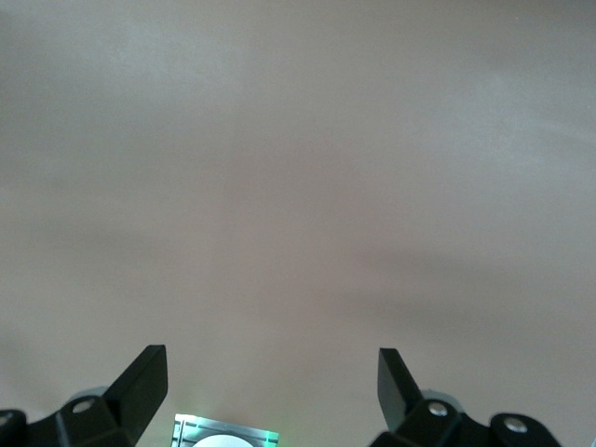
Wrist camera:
- Please tell me the depth of pixel column 457, row 192 as seen from the camera. I need it in millimeters. No need to be exact. Digits only.
= 559
- How far from the camera would you say pixel column 69, row 261 is, in millimeters? No need to be exact. Digits only.
= 596
- Tell me the distance between the camera and pixel column 389, row 222. I need it in millimeters. No need to be exact. Digits only.
= 572
